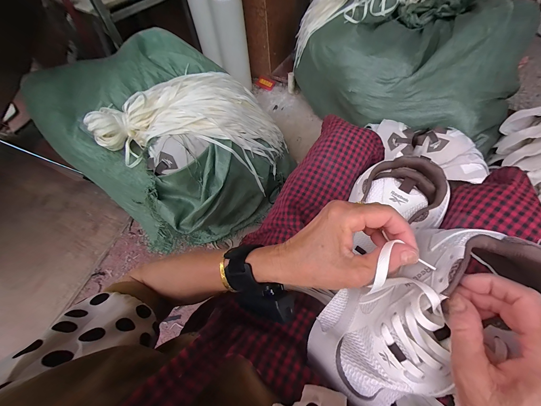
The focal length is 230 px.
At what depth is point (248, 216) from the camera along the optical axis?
0.785 m

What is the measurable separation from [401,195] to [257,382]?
28.1cm

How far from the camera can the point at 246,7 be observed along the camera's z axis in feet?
2.745

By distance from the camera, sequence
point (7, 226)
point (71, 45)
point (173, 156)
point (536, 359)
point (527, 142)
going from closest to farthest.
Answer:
point (536, 359) < point (173, 156) < point (527, 142) < point (7, 226) < point (71, 45)

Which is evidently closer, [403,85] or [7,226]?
[403,85]

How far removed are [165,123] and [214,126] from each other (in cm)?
11.1

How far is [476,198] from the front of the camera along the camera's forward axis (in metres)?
0.308

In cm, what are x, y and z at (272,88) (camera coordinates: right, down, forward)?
(1.0, -51.5, 104.5)

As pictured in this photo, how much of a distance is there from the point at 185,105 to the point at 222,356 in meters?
0.531

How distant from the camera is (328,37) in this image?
73.1cm

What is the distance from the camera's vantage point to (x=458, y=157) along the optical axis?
22.59 inches

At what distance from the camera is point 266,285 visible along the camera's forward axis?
26.3cm

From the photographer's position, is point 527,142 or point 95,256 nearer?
point 527,142

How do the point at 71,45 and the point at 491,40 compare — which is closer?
the point at 491,40

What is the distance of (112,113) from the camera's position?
0.563 m

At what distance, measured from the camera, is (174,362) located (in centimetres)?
17.6

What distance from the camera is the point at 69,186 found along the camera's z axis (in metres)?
0.970

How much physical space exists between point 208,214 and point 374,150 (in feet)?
1.346

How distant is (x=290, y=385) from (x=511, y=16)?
0.948 metres

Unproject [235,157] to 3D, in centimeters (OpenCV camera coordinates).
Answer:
(-8.8, -11.5, 58.9)

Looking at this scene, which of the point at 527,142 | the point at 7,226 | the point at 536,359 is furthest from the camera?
the point at 7,226

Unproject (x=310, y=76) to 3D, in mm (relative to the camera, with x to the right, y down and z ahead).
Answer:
(141, -444, 815)

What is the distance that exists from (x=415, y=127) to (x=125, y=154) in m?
0.792
